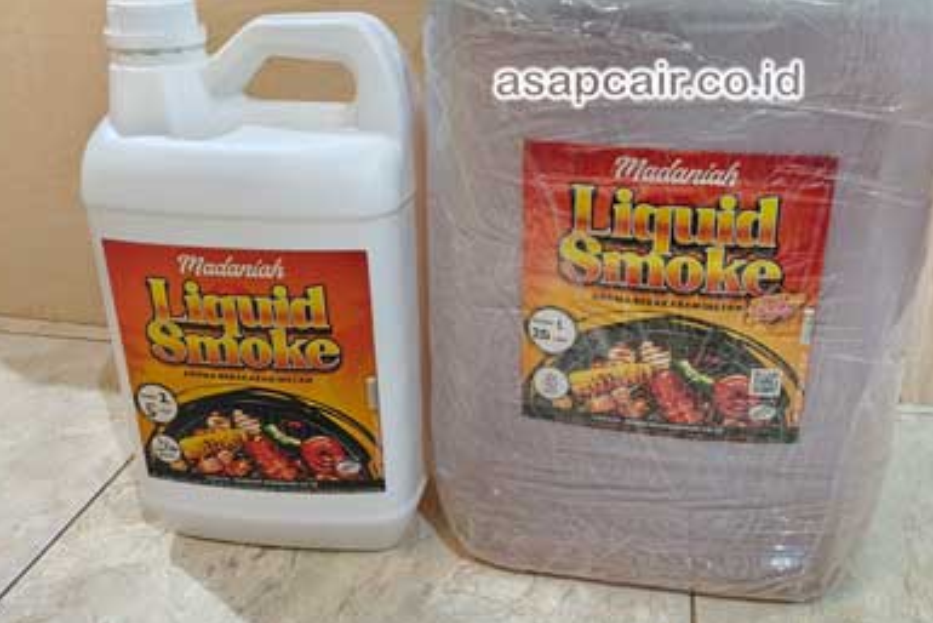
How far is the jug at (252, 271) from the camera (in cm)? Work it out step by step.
Endpoints: (255, 18), (268, 544)
True size ≈ 33.3 cm
Size in pixels = √((268 - 255)² + (544 - 18)²) = 526 px
Focal length ≈ 770 px
Distance from the camera = focal length × true size / size in pixels = 770 × 33.3 / 526 = 48.7 cm
